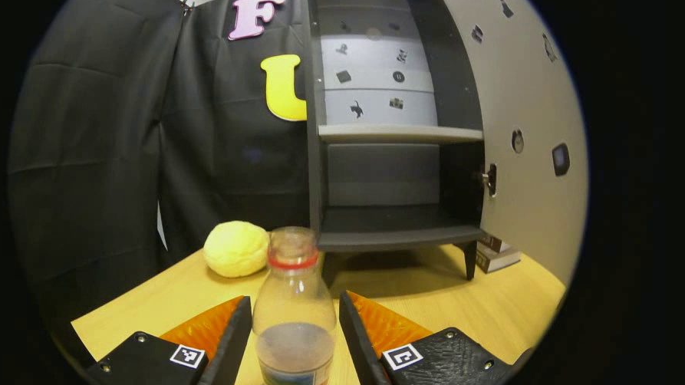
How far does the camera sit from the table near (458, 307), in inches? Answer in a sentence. The camera is 15.8 in from the table near (458, 307).
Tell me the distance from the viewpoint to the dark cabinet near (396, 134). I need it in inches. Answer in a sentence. The camera is 17.1 in from the dark cabinet near (396, 134).
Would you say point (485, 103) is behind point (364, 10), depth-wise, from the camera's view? no
